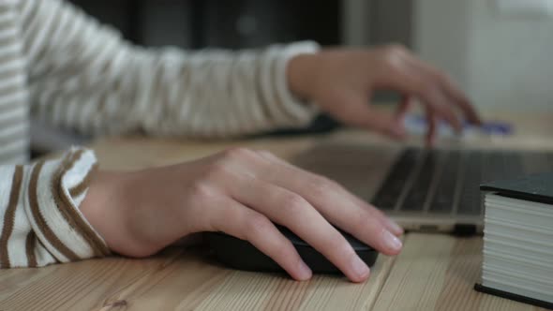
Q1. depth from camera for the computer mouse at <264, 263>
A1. 59.9 cm

